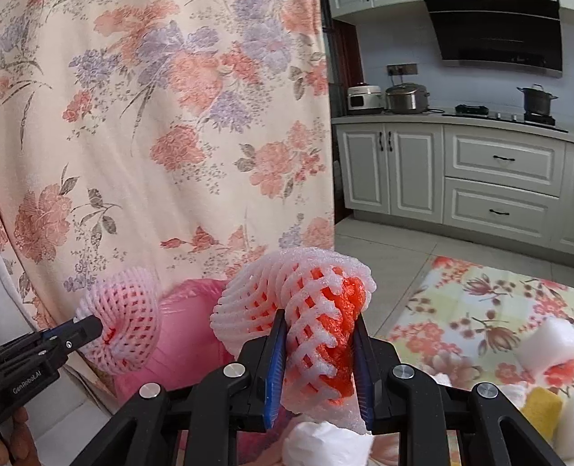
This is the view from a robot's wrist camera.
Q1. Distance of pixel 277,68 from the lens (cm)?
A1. 48.8 centimeters

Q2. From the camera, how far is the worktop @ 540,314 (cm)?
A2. 27.2 centimeters

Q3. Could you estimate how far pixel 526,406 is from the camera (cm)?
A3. 15.4 centimeters

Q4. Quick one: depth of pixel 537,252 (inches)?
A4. 45.5 inches

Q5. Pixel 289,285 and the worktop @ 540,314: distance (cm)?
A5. 41.8 centimeters

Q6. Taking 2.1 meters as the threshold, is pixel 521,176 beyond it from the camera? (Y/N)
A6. N

